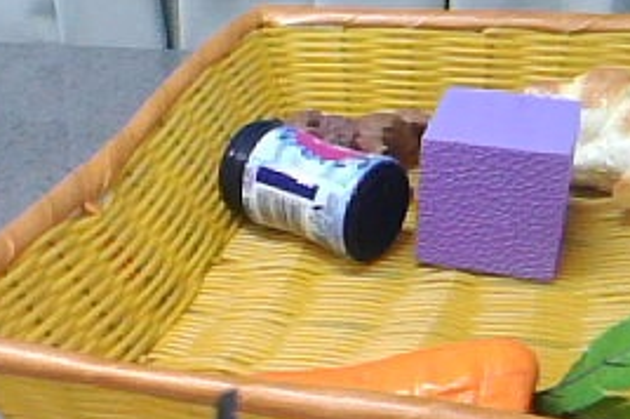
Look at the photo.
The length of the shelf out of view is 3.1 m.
What width must the gripper clear to close on the purple block at <497, 184>? Answer: 58 mm wide.
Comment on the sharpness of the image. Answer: Slightly soft and low-resolution
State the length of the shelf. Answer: 3.1 m
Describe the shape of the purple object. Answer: It is shaped like a cube with flat faces and straight edges.
Of the carrot at <417, 373> and the purple block at <497, 184>, which lies nearer to the camera? Answer: The carrot, it seems.
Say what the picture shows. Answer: A yellow woven basket holds a purple cube, a labelled container with dark ends lying on its side, an orange carrot with a green leaf beside it, and some brown and bread-like items at the back.
Give an estimate of the overall length of the purple block at <497, 184>. Answer: My estimate is 82 mm.
